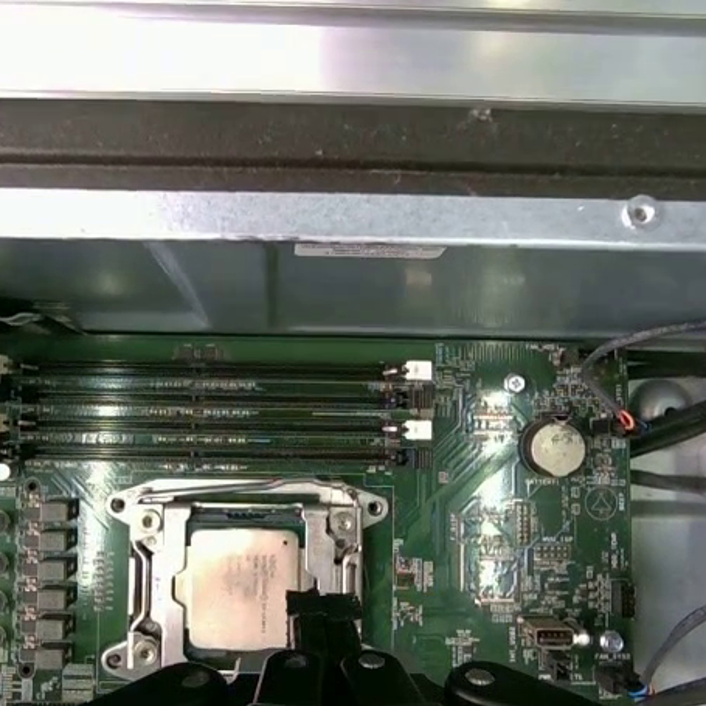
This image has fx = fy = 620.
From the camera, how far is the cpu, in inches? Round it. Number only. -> 9
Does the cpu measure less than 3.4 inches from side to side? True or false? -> True.
